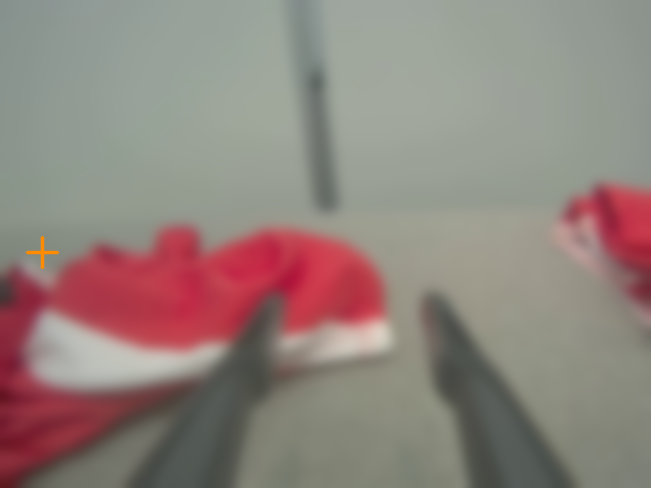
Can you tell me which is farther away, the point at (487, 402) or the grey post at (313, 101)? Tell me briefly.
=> Looks like the grey post at (313, 101).
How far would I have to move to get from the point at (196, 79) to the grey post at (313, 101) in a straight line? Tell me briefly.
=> Roughly 22.4 cm in a straight line.
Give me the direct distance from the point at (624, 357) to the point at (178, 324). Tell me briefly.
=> 23.2 cm or so.
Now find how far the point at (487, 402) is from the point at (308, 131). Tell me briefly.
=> Estimated: 66.5 cm.
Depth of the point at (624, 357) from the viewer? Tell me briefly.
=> Somewhere near 16.1 cm.
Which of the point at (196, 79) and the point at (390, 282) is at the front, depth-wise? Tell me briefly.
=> The point at (390, 282) is closer to the camera.
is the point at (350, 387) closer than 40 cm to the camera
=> Yep
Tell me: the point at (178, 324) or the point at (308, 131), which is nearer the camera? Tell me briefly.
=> Should be the point at (178, 324).
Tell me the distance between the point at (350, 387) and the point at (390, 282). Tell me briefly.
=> approx 9.6 cm
